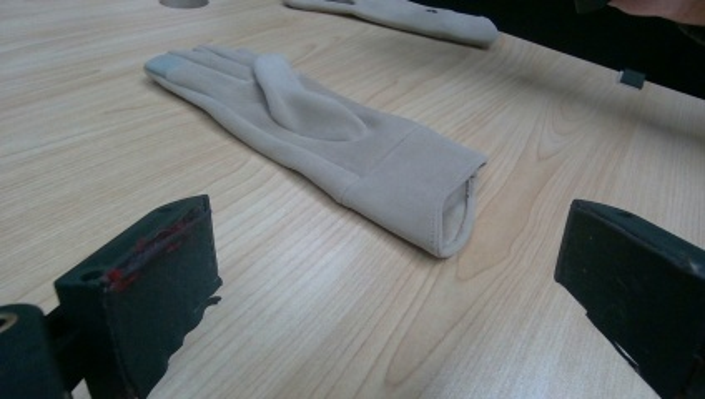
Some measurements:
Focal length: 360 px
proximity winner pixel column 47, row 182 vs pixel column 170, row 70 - Pixel column 47, row 182
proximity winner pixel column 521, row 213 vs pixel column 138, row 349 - Pixel column 138, row 349
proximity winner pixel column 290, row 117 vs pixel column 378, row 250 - Pixel column 378, row 250
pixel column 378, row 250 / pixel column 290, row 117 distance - 107 mm
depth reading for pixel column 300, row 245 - 167 mm
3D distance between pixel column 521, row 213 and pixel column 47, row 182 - 246 mm
